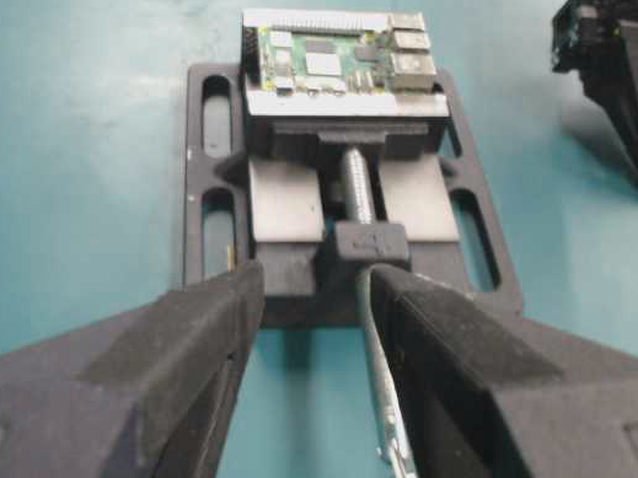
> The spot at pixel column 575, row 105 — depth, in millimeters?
525 mm
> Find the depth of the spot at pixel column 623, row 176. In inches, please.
19.1 in
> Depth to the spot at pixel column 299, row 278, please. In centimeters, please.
36.2 cm
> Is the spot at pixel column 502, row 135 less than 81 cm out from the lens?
Yes
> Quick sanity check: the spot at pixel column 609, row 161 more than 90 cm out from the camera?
No
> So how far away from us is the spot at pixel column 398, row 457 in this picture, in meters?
0.295 m
